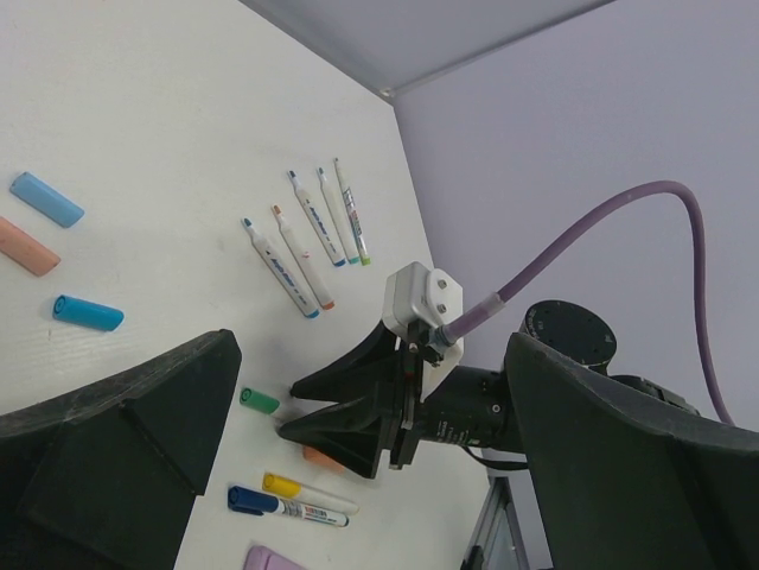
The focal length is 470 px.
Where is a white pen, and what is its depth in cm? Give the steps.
Location: (269, 255)
Edges: (243, 218), (313, 316)
Span in the image = √((313 - 243)² + (316 - 218)²) = 120 px
Real span ≈ 10.7 cm
Depth = focal length × real span / span in the image = 470 × 10.7 / 120 = 41.9 cm
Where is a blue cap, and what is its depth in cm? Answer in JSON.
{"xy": [69, 309], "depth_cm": 22.8}
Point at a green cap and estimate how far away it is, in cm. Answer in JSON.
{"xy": [252, 398], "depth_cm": 33.0}
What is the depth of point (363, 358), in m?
0.338
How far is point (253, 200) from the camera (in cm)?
39.5
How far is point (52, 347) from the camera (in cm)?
22.5
